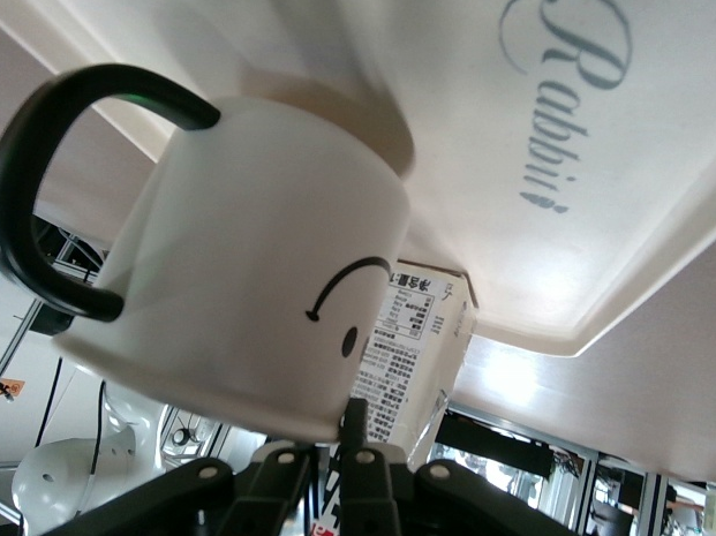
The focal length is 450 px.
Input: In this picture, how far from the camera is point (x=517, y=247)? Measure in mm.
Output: Depth: 194 mm.
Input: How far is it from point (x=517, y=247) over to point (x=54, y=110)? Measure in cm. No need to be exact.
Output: That's roughly 17 cm.
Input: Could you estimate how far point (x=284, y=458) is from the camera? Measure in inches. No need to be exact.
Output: I'd estimate 5 in.
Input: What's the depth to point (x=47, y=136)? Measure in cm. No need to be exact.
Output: 9 cm, roughly.
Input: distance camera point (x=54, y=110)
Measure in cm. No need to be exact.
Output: It's about 9 cm away.
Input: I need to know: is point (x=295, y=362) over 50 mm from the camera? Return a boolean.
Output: True
